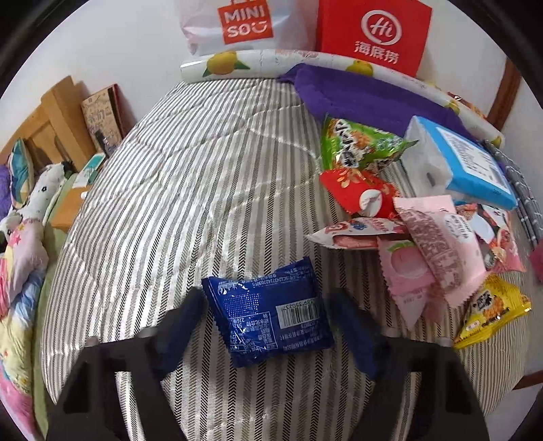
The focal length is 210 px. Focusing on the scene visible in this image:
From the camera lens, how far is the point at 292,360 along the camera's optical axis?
0.330ft

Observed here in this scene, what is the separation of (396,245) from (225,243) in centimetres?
10.6

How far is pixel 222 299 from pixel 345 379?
3.36 inches

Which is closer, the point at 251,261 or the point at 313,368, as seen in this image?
the point at 313,368

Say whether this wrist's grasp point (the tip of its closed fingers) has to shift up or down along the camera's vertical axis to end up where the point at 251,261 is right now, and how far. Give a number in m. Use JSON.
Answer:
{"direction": "up", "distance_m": 0.019}

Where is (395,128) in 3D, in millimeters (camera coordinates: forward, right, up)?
(167, 134, 112)

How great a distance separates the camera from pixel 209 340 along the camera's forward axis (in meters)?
0.105

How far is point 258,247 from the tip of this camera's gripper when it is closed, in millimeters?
28

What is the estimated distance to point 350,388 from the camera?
0.090 m

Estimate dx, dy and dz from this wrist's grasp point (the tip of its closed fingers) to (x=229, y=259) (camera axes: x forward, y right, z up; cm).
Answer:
(0.0, -2.4, 2.0)

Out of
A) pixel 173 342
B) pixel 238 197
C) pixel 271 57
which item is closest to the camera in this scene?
pixel 173 342

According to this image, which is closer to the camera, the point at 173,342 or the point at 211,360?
the point at 173,342

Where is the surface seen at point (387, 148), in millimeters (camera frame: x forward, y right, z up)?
(124, 86, 63)

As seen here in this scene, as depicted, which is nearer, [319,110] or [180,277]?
[180,277]

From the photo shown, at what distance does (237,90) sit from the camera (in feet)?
0.903

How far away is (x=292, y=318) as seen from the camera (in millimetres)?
100

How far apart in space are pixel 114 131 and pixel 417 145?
2.445 feet

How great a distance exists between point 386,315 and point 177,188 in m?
0.185

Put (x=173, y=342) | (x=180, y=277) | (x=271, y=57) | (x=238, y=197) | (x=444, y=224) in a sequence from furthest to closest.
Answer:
(x=271, y=57)
(x=238, y=197)
(x=180, y=277)
(x=444, y=224)
(x=173, y=342)

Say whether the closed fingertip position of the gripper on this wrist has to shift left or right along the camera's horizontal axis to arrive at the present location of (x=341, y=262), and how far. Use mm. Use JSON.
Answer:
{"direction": "right", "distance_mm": 48}

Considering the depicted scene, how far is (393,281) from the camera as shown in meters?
0.092

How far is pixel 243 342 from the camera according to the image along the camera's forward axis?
3.70 inches

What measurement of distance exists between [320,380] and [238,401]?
4.7 centimetres

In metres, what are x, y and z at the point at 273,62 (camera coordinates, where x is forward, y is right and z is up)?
(0.265, 0.010, 0.295)

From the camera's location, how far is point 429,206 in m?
0.109

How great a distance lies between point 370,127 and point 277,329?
0.528 feet

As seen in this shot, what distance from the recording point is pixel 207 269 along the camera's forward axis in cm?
12.7
